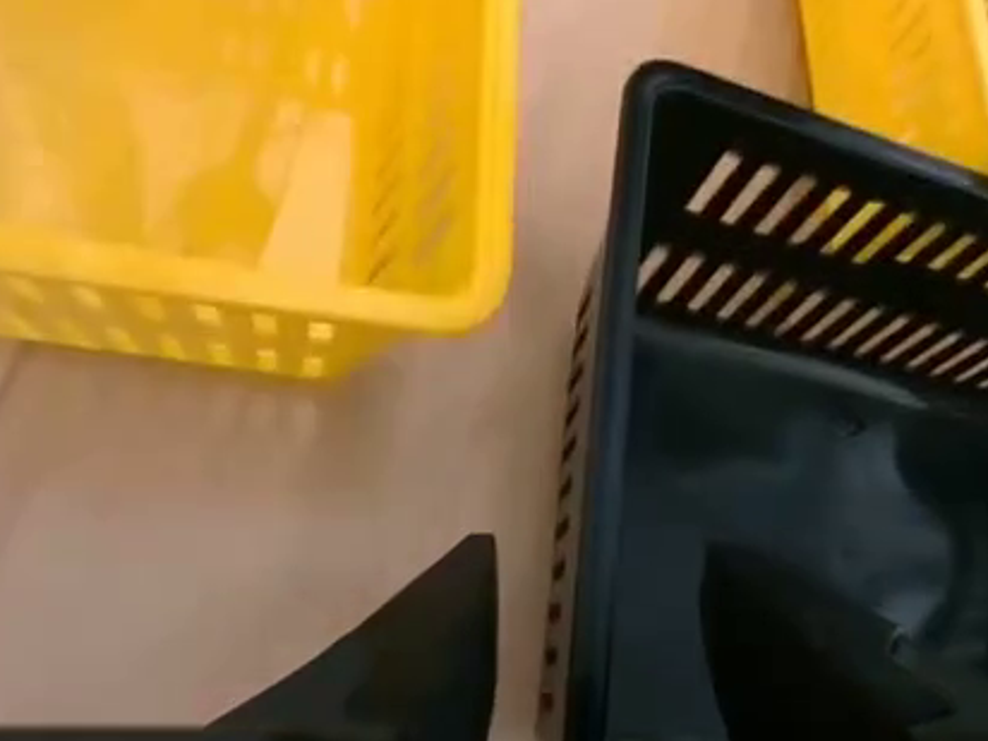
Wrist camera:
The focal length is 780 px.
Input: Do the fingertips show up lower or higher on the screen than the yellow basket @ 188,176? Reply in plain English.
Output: The fingertips are lower in the photo.
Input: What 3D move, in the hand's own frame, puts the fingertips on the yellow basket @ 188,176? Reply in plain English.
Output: In the gripper frame, the offset from the fingertips to the yellow basket @ 188,176 is 0.077 metres to the left, 0.049 metres up and 0.055 metres forward.
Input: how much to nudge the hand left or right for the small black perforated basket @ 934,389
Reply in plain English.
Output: Measured left/right from the fingertips, the small black perforated basket @ 934,389 sits 0.081 metres to the right.
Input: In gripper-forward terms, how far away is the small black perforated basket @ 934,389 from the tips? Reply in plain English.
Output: Along where the gripper points, the separation between its tips and the small black perforated basket @ 934,389 is 0.077 metres.
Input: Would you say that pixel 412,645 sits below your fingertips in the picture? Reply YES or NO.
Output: YES.
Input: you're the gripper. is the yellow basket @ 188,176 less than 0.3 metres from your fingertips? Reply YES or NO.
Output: YES
